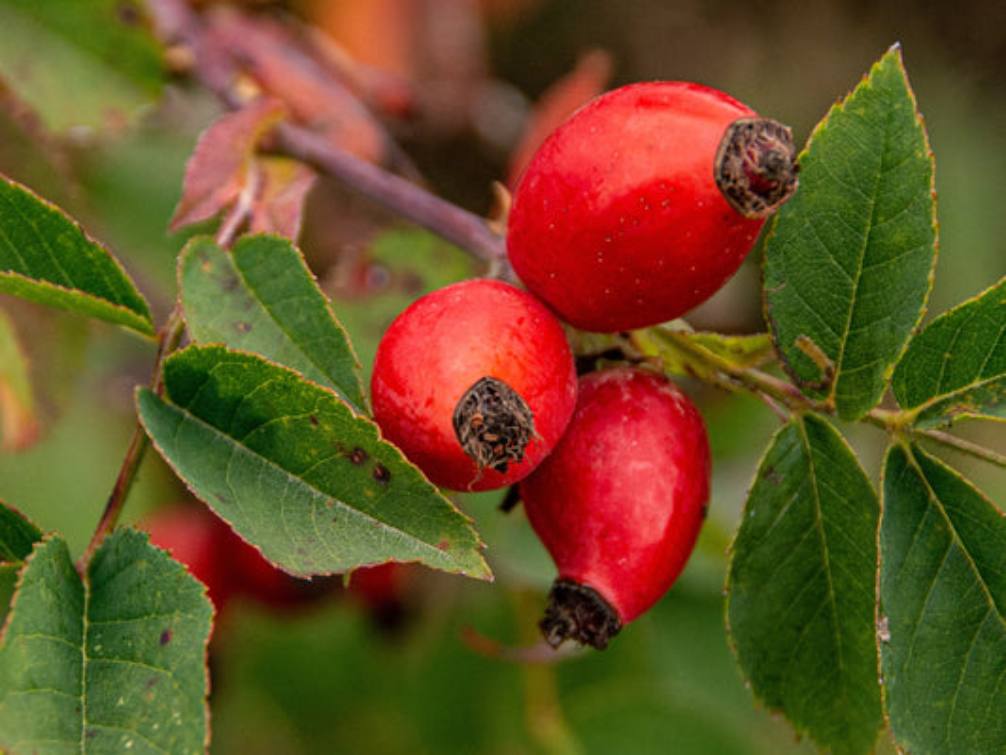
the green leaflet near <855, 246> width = 0.4 inches
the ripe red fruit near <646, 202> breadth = 0.6 inches
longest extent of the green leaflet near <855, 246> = 1.0 inches
